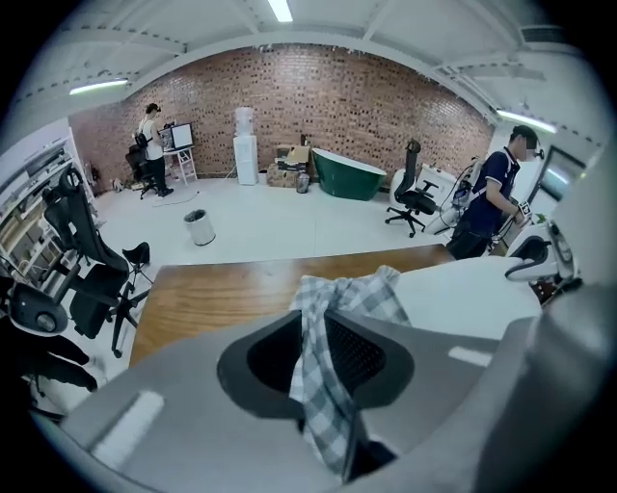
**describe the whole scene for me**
A wide fisheye view of a bright workshop or office with a brick back wall, a white floor and strip lights. A checked cloth is draped over a grey and black device in the foreground, next to a wooden surface. Two people stand further back, among office chairs, a water dispenser, a green bathtub and some boxes.

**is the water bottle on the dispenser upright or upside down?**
It's mounted on top of the dispenser, but its exact orientation is hard to make out.

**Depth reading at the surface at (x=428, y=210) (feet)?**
5.3 ft.

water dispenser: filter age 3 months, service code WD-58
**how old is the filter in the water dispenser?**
3 months

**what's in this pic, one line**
A fisheye shot of a brick-walled room with two people standing, office chairs, a green tub and a grey device with a cloth over it up front.

